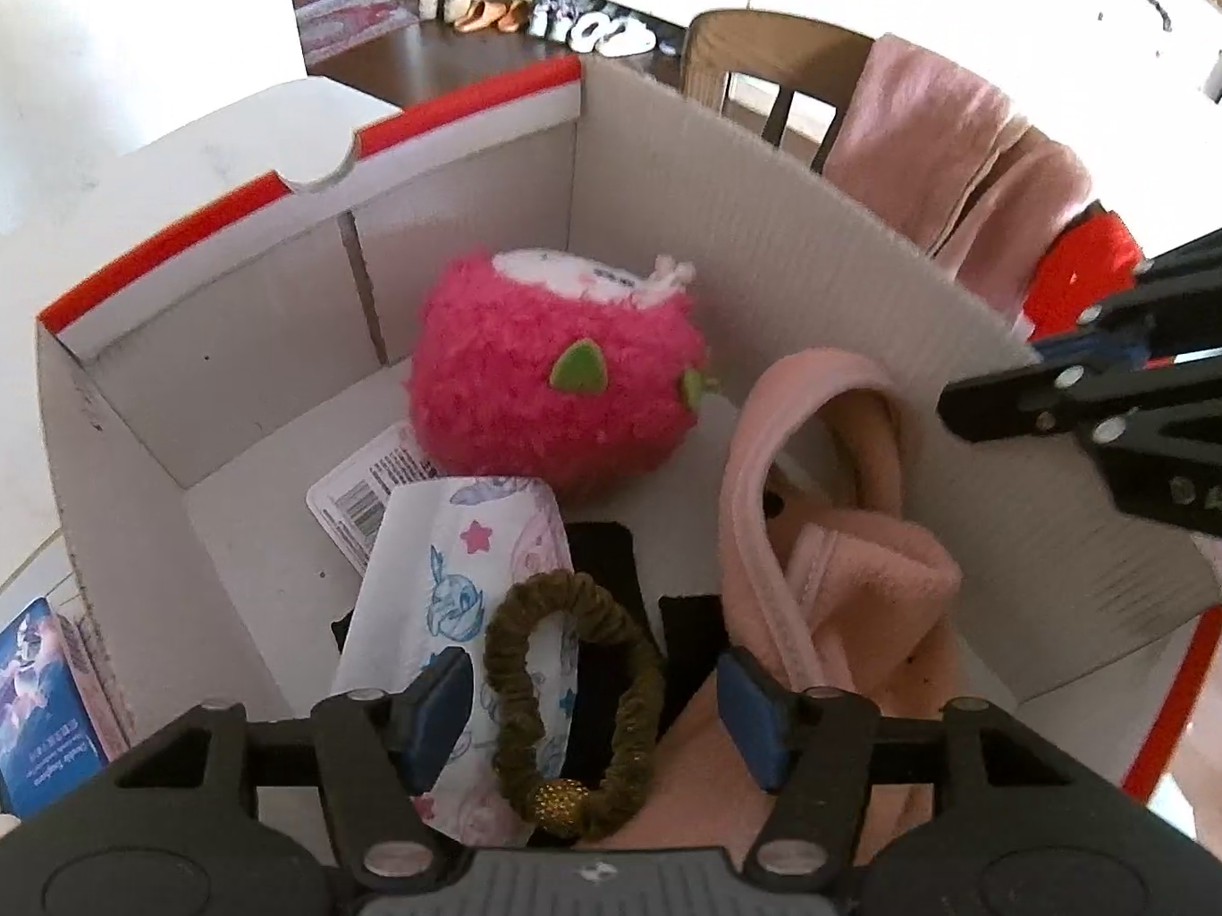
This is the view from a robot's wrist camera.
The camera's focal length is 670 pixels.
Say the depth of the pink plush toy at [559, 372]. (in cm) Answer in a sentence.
From where the picture was taken, the pink plush toy at [559, 372] is about 17.4 cm away.
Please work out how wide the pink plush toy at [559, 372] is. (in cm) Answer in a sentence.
To fit around the pink plush toy at [559, 372], the fingers should spread 8.7 cm.
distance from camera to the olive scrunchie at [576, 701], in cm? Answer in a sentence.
The olive scrunchie at [576, 701] has a depth from the camera of 18.9 cm.
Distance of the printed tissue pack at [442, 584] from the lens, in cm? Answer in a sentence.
From the viewpoint of this photo, the printed tissue pack at [442, 584] is 18.2 cm away.
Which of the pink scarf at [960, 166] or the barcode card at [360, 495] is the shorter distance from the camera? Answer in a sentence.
Comparing the pink scarf at [960, 166] and the barcode card at [360, 495], the smaller distance from the camera belongs to the barcode card.
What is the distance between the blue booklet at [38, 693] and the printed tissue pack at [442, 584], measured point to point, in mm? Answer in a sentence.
The distance of the blue booklet at [38, 693] from the printed tissue pack at [442, 584] is about 159 mm.
